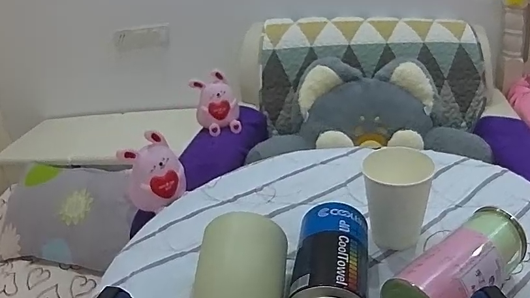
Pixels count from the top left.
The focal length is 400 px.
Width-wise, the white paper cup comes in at 57mm.
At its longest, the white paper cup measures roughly 103mm.
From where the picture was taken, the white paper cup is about 375mm away.
